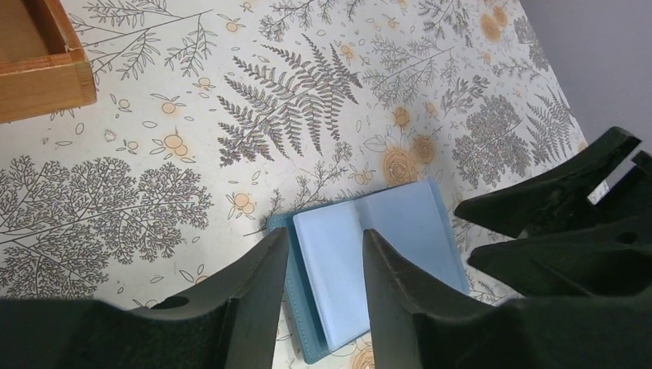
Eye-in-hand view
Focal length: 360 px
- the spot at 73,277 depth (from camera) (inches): 8
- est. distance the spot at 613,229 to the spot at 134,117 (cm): 29
